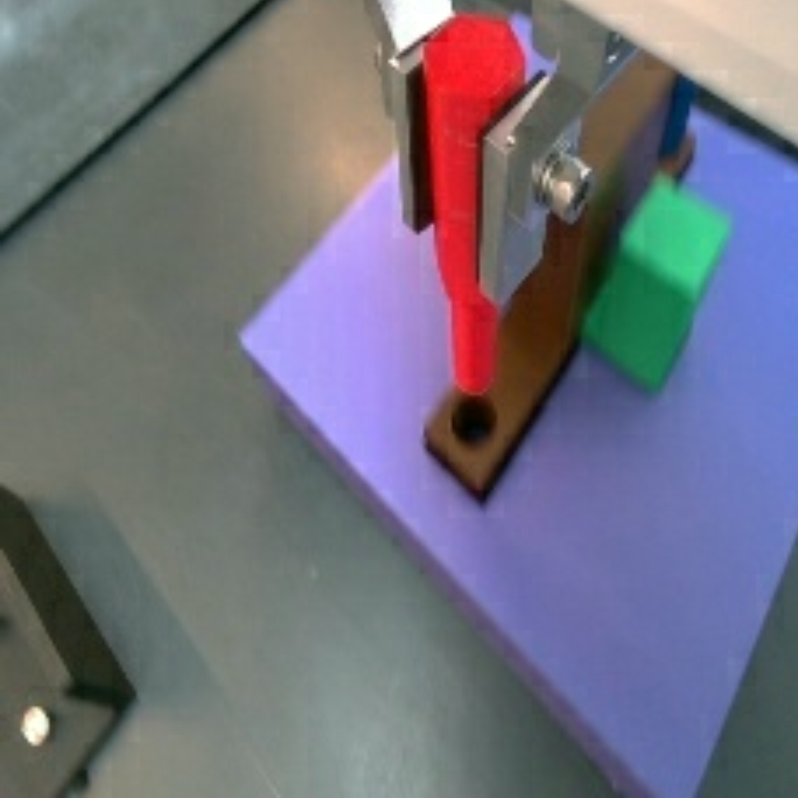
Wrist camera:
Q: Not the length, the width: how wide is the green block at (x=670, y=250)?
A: 32 millimeters.
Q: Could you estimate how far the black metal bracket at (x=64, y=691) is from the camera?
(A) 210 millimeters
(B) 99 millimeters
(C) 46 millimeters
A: (A) 210 millimeters
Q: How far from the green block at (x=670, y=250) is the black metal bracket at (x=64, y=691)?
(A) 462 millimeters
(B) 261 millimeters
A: (B) 261 millimeters
